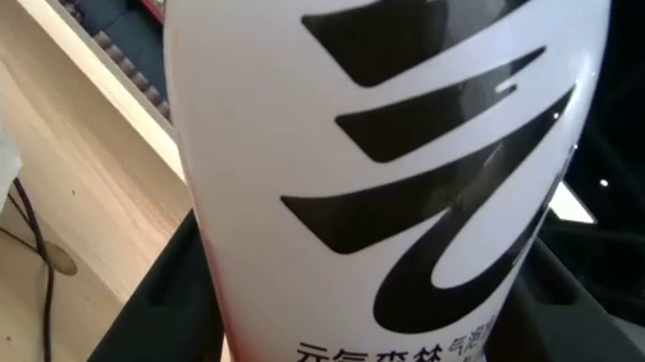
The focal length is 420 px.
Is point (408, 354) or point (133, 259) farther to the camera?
point (133, 259)

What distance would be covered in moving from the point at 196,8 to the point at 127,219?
0.449 metres

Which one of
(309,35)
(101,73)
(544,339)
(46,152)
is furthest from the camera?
(46,152)

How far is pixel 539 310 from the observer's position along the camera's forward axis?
77 mm

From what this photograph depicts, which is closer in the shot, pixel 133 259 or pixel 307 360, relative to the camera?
pixel 307 360

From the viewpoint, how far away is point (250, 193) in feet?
0.193

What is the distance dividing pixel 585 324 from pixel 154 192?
445mm

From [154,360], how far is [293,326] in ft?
0.076

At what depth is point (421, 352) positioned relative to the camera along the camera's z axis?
0.072 meters

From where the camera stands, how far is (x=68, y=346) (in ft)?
1.074

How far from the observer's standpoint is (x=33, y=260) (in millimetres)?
377

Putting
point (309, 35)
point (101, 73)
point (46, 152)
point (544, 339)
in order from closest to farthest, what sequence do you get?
1. point (309, 35)
2. point (544, 339)
3. point (101, 73)
4. point (46, 152)

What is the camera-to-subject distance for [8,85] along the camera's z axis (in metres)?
0.442

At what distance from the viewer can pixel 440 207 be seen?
5.8 centimetres

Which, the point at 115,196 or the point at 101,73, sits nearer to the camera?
the point at 101,73

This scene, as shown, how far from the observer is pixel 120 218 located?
45.1 cm

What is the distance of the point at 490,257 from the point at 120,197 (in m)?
0.458

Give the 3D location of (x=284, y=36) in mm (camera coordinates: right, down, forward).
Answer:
(-4, -17, 49)

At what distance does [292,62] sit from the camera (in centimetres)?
5.0

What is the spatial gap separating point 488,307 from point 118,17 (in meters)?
1.858

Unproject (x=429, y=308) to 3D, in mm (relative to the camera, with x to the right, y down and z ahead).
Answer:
(17, 21, 67)

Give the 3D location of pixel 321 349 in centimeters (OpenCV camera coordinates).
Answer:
(0.0, 2.9, 7.0)

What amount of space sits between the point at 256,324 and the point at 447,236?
0.036m
